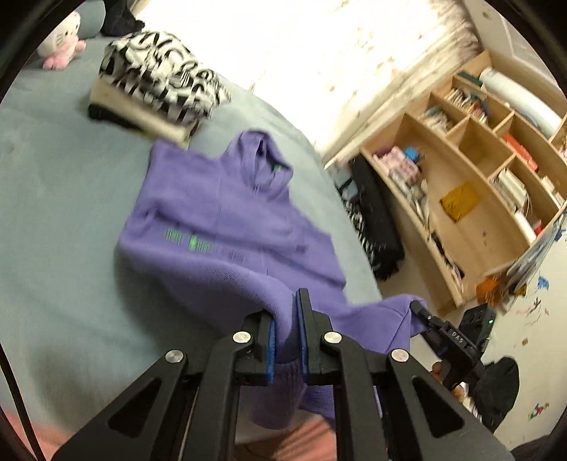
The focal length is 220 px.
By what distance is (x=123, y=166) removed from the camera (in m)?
0.289

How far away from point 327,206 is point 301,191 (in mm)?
160

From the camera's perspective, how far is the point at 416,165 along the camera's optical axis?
1.243 m

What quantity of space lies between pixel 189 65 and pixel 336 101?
118.9cm

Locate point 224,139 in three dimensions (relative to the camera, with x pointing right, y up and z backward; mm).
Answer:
(-176, 307, -601)

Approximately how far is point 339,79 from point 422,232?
3.650 feet

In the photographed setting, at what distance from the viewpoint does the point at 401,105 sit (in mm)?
1241

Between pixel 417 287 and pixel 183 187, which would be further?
pixel 417 287

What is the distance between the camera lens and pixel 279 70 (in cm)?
107.2

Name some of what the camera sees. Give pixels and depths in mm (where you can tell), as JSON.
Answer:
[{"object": "grey-blue bed", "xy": [53, 212]}, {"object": "pink-and-white plush toy", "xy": [61, 46]}, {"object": "purple hoodie", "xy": [220, 220], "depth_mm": 378}, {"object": "black-and-white garment", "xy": [155, 88], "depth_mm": 291}]

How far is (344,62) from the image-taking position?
103.3cm

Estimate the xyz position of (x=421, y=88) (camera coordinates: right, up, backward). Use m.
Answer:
(1.056, 1.157, -1.101)

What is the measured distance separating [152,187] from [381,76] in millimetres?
1596

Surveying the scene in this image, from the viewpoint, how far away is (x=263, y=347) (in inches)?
2.77

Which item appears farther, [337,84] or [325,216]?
[337,84]

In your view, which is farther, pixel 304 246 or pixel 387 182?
pixel 387 182

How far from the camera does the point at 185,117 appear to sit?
1.209 feet

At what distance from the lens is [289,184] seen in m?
0.732
